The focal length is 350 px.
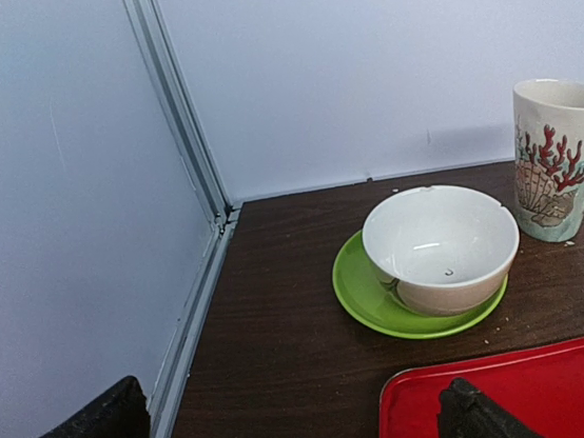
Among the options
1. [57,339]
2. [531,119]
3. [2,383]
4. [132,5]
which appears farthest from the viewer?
[132,5]

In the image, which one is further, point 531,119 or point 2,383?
point 531,119

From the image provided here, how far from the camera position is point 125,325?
0.916 feet

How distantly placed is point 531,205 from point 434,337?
165mm

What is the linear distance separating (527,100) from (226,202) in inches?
16.40

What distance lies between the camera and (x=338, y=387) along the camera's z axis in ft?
0.76

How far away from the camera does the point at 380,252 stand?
27.0cm

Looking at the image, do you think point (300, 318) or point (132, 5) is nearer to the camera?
point (300, 318)

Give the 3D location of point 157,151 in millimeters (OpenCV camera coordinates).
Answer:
(-158, -80, 392)

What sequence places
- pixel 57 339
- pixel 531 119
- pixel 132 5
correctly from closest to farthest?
pixel 57 339 < pixel 531 119 < pixel 132 5

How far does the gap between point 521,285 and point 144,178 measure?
38.2cm

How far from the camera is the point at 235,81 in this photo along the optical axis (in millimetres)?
433

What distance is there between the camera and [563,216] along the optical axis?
26.0 centimetres

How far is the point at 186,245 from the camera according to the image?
1.381 feet

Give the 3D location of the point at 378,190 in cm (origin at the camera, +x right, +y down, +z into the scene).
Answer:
(11.1, -3.7, 44.2)

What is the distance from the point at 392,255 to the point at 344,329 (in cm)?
7.2

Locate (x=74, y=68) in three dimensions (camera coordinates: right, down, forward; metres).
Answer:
(-0.195, -0.135, 0.258)

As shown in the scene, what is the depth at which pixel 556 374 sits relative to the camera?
0.601 ft

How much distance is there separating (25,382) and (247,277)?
0.769 ft

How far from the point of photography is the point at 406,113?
17.09 inches

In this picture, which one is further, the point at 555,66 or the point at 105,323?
the point at 555,66

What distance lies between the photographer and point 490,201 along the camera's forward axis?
25.1 cm

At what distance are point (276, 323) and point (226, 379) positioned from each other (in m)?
0.07
